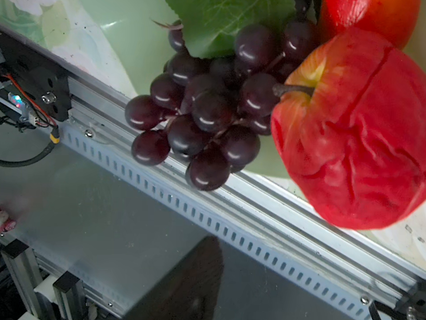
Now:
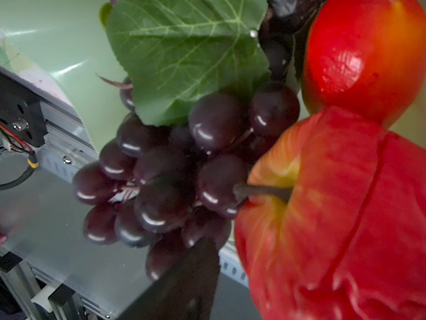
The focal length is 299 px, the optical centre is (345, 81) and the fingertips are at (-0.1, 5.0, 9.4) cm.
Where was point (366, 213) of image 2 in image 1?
[374, 78]
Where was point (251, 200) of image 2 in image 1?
[286, 96]
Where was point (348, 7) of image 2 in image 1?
out of view
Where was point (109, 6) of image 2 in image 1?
out of view
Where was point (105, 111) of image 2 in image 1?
[144, 62]
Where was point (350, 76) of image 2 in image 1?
[359, 8]
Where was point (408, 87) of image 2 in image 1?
[406, 17]
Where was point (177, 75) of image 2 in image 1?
[221, 13]
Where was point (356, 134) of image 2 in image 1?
[369, 36]
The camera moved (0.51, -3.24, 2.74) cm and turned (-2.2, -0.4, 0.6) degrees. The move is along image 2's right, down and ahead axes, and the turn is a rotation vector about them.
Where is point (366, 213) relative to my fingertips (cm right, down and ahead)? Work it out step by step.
Match in image 1: (374, 78)
Lens distortion: small
Without the rotation = (374, 78) rotated by (2.2, 0.4, -0.6) degrees = (376, 66)
Disparity in y = 66 − 213 = -147 px
Pixels from centre = 66 − 81 = -15 px
Depth = (focal length × move down − pixels from centre × move ahead) ÷ disparity = (299 × (-3.24) − (-15) × 2.74) ÷ (-147) = (-968.76 − (-41.1)) ÷ (-147) = -927.66 ÷ (-147) = 6.3 cm
Right of the camera ≈ 0.4 cm
Down from the camera ≈ 2.6 cm
Offset = (right, down, depth) − fingertips = (0.4, 2.6, 6.3) − (-0.1, 5.0, 9.4) = (0.5, -2.4, -3.1) cm
Would closing now pinch that exact spot? no
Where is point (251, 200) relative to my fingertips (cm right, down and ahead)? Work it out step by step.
Match in image 1: (286, 96)
Lens distortion: small
Without the rotation = (286, 96) rotated by (2.2, 0.4, -0.6) degrees = (288, 85)
Disparity in y = 85 − 200 = -115 px
Pixels from centre = 85 − 81 = 4 px
Depth = (focal length × move down − pixels from centre × move ahead) ÷ disparity = (299 × (-3.24) − 4 × 2.74) ÷ (-115) = (-968.76 − 10.96) ÷ (-115) = -979.72 ÷ (-115) = 8.5 cm
Right of the camera ≈ -2.7 cm
Down from the camera ≈ 3.1 cm
Offset = (right, down, depth) − fingertips = (-2.7, 3.1, 8.5) − (-0.1, 5.0, 9.4) = (-2.6, -1.9, -0.9) cm
Would closing now pinch that exact spot? no
